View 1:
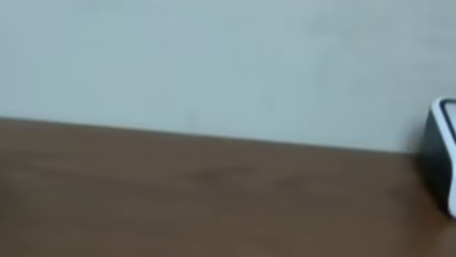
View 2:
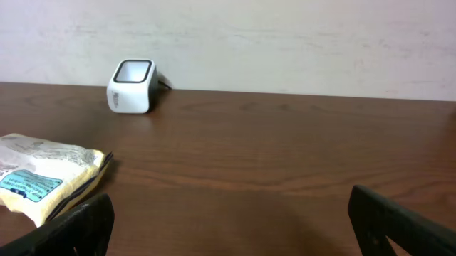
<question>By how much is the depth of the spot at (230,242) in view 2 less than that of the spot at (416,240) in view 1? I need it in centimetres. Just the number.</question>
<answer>21.1</answer>
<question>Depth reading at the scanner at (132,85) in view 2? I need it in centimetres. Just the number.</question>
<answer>46.9</answer>
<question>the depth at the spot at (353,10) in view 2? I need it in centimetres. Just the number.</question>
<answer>48.2</answer>
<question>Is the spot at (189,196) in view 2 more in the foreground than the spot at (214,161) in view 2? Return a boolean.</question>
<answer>true</answer>
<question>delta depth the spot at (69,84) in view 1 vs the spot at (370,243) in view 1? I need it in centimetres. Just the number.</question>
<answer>16.8</answer>
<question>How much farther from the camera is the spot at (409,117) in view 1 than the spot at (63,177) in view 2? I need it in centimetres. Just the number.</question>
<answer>32.6</answer>
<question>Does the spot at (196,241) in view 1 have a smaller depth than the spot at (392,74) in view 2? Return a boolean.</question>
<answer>true</answer>
